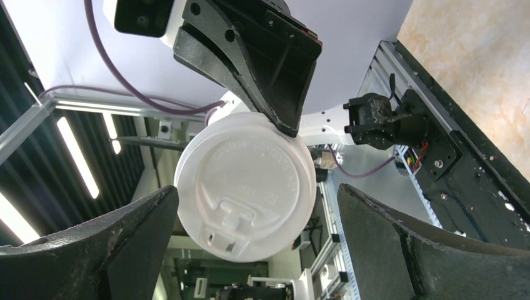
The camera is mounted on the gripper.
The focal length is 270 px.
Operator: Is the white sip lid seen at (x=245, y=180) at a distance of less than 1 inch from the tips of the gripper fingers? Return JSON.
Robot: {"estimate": true}
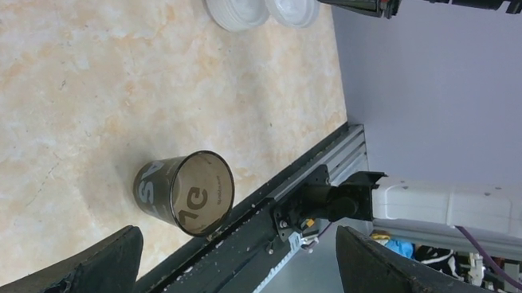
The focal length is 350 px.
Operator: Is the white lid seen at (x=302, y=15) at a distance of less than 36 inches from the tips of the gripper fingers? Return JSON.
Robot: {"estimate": true}
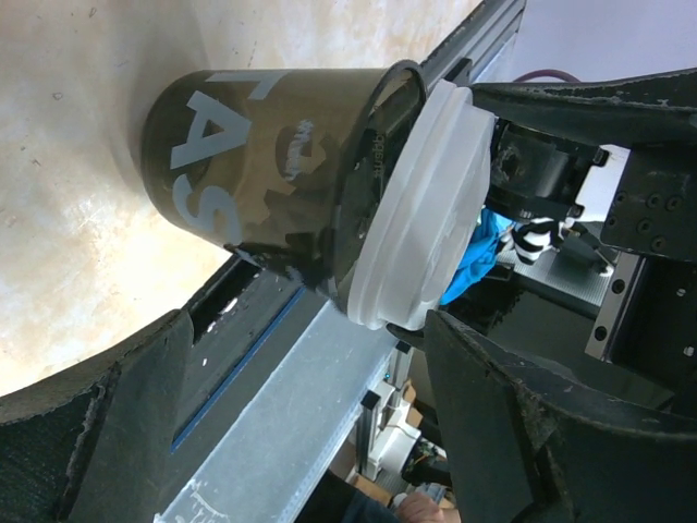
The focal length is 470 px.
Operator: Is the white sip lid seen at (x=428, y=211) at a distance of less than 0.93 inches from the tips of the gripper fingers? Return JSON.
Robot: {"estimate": false}
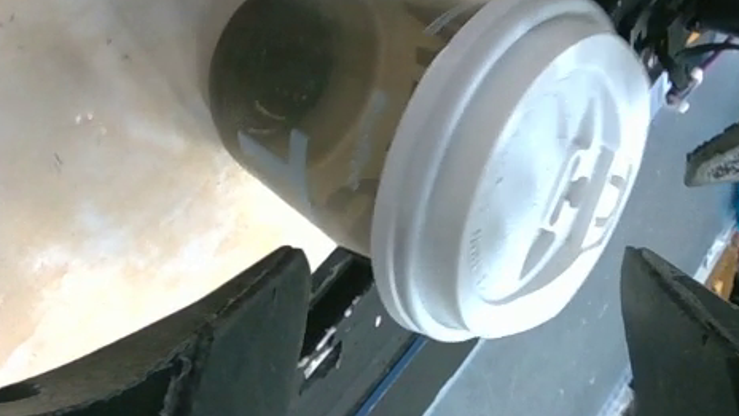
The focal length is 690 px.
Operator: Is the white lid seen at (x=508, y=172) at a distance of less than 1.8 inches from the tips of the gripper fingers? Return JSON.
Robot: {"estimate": true}
